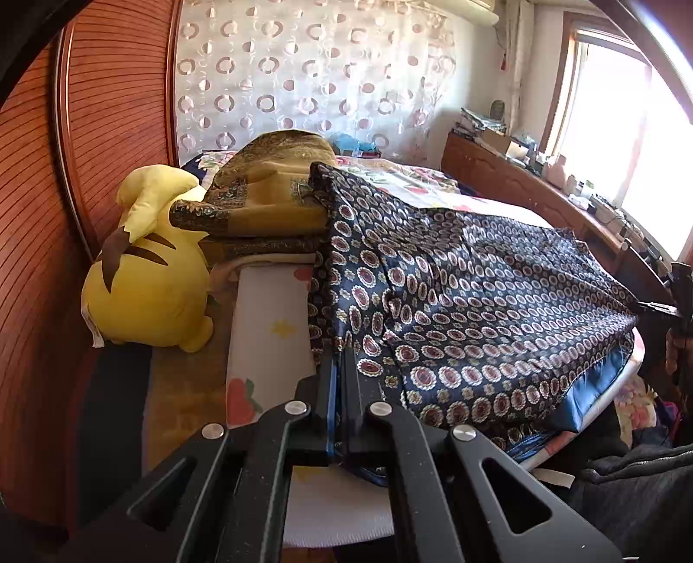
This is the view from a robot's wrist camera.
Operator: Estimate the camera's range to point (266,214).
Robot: I'd say 8.6 in.
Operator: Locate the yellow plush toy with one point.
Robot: (147,286)
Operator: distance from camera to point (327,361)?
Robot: Looks like 4.5 in.
